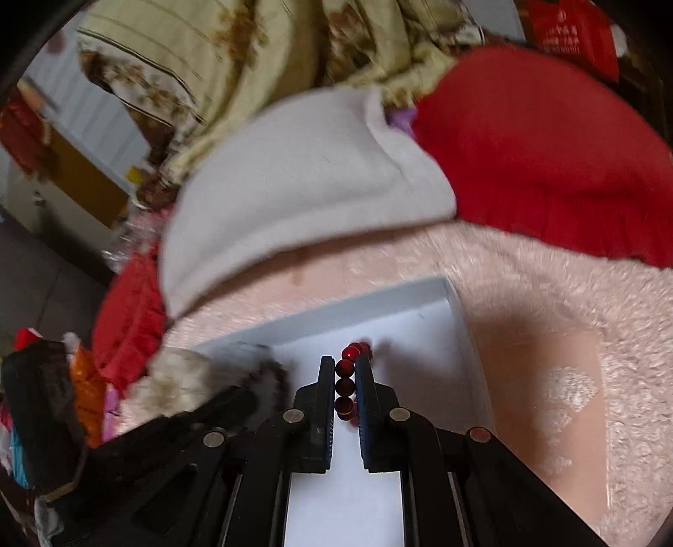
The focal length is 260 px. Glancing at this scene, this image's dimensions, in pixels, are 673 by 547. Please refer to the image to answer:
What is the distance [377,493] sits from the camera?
5.45 inches

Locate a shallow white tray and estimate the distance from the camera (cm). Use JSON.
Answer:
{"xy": [337, 312], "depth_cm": 19.6}

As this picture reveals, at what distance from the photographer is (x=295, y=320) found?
0.672 feet

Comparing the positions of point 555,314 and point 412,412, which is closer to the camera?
point 412,412

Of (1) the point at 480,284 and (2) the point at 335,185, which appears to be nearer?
(1) the point at 480,284

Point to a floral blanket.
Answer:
(236, 63)

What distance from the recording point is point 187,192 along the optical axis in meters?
0.300

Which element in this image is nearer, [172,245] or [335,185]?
[335,185]

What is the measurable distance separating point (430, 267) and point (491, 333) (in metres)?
0.073

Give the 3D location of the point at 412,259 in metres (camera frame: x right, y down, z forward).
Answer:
(0.061, -0.033, 0.210)

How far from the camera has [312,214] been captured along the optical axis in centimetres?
20.6

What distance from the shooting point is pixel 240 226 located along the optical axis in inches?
8.99

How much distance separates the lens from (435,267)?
0.637ft

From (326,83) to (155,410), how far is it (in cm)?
76.2

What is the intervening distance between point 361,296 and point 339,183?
9.2 cm

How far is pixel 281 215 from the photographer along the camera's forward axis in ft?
0.701

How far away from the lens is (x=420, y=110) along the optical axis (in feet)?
0.903

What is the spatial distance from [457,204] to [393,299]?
10.0 centimetres

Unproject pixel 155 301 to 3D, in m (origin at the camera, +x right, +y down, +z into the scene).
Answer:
(-0.267, 0.003, 0.311)

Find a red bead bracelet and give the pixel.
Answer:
[346, 375]
